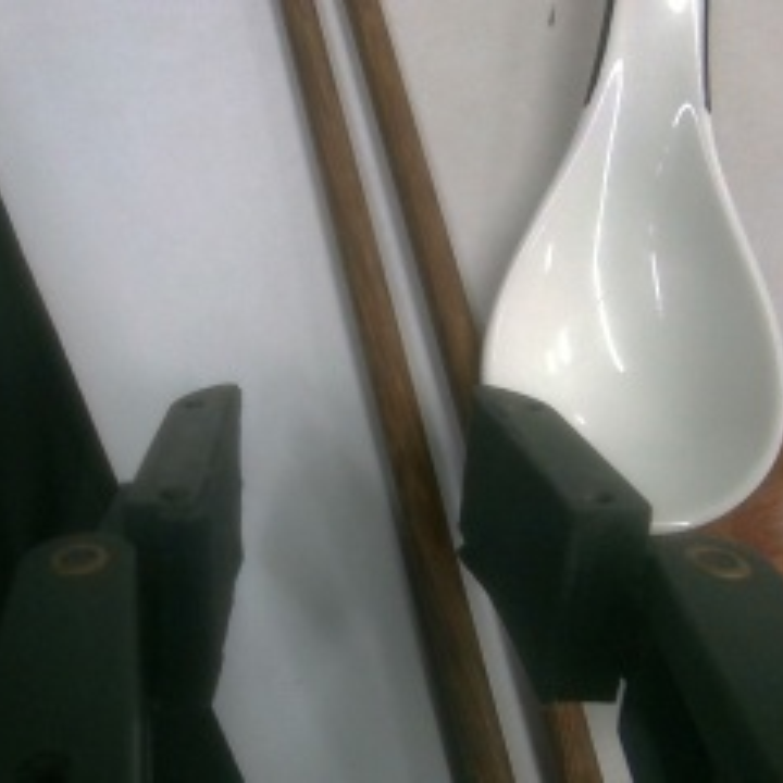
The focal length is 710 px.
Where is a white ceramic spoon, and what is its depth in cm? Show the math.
Position in the image: (634, 334)
Edges: (496, 300), (744, 243)
Size in pixels = sqrt((744 - 496)**2 + (300 - 243)**2) = 254 px
Real size ~ 3.8 cm
Depth = focal length * real size / size in pixels = 710 * 3.8 / 254 = 10.6 cm
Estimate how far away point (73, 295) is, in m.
0.121
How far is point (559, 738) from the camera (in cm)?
10.6
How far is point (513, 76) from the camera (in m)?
0.125
